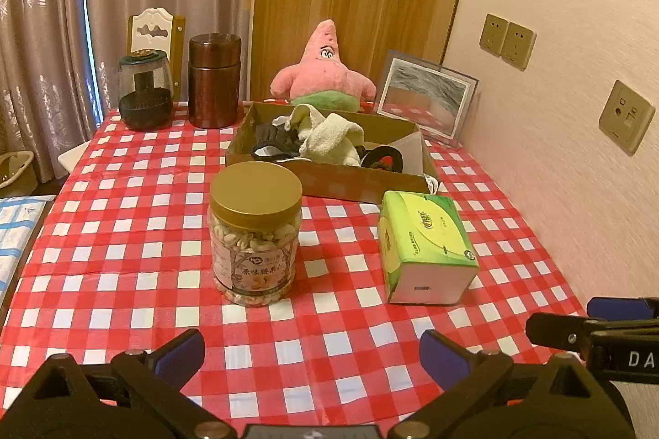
Width of the nut jar please. [mm]
Answer:
91
Which is farther out, the nut jar or the checked tablecloth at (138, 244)?
Answer:
checked tablecloth
depth of the cream towel
[mm]
Answer:
496
Let me know the length of the nut jar. [mm]
Answer:
162
How far back from the lens is the pink starfish plush, in mm?
Answer:
644
